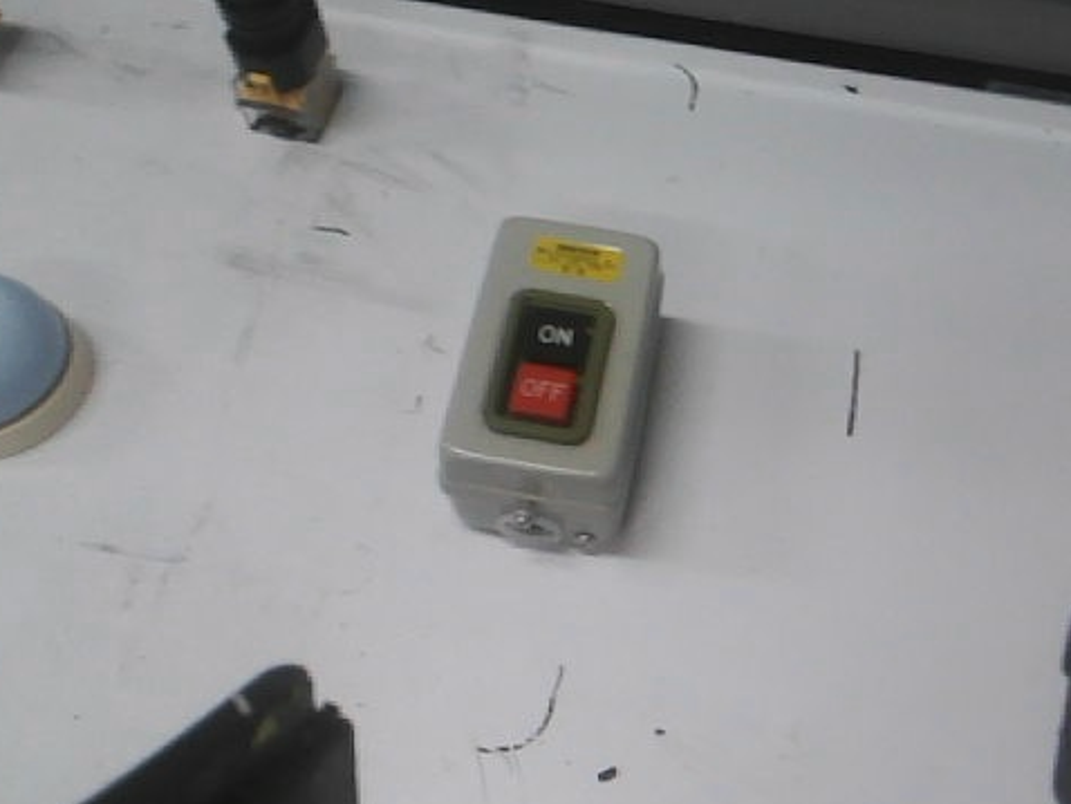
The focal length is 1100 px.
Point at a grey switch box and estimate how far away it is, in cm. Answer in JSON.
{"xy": [545, 415], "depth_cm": 32.8}
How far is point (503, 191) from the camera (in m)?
0.44
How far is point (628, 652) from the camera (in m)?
0.35
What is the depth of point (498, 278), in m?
0.35
